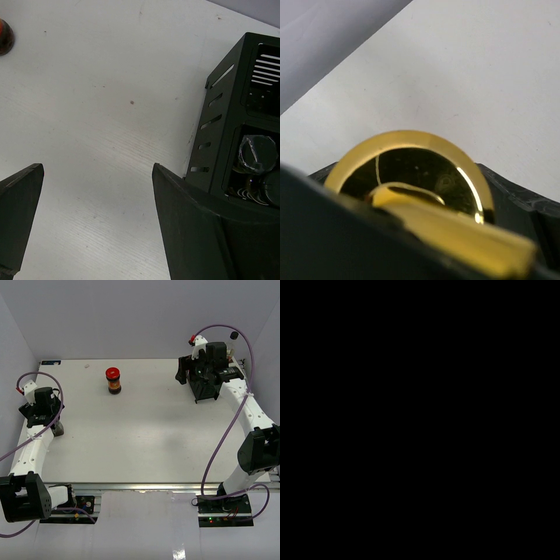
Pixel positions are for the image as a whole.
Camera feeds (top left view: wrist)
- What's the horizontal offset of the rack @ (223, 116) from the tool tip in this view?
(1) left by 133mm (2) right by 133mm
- 2
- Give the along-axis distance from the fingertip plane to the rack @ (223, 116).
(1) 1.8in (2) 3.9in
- 2
